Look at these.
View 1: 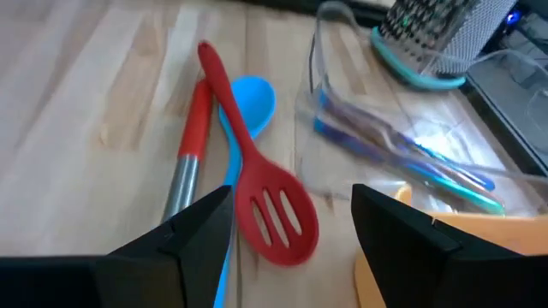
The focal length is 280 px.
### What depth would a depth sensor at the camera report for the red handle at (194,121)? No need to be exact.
26 centimeters

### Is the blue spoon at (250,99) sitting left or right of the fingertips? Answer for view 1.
left

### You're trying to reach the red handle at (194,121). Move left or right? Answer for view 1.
left

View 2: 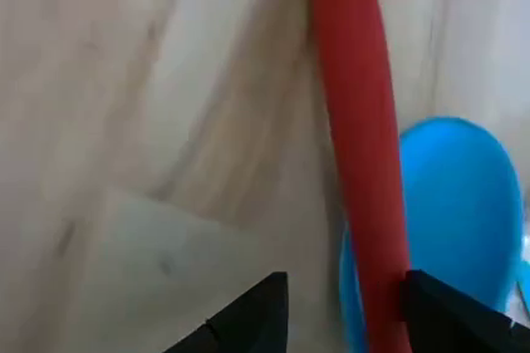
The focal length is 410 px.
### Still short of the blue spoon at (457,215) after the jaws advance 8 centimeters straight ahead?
nope

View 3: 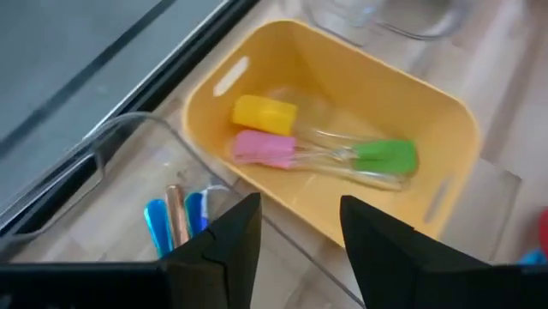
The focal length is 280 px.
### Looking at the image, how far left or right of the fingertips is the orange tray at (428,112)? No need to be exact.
12 centimeters to the right

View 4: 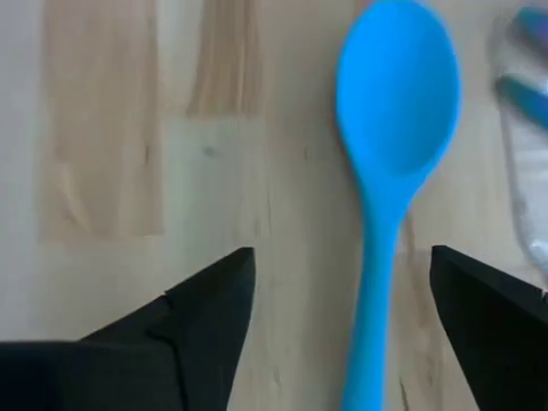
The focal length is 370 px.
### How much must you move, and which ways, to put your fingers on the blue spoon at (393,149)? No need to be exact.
2 centimeters to the right, 2 centimeters up, 5 centimeters forward

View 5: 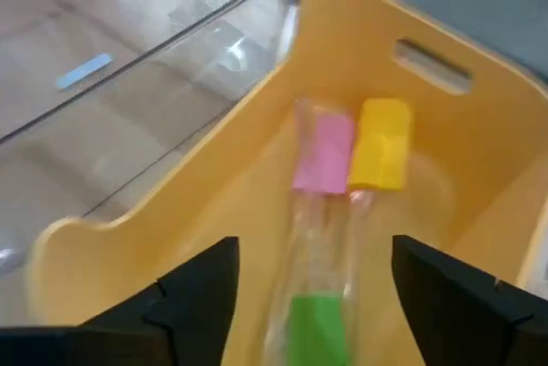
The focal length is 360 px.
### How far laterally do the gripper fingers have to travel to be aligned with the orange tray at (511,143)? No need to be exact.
11 centimeters to the right

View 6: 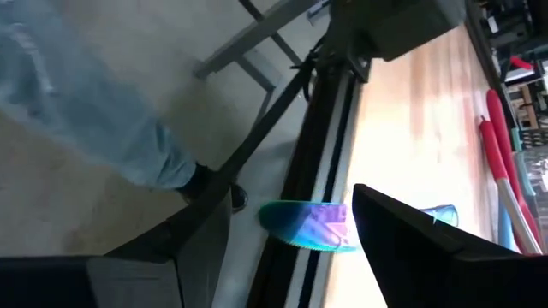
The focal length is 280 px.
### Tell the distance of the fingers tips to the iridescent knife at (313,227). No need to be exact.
1 centimeter

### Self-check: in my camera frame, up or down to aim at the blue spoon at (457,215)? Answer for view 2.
up

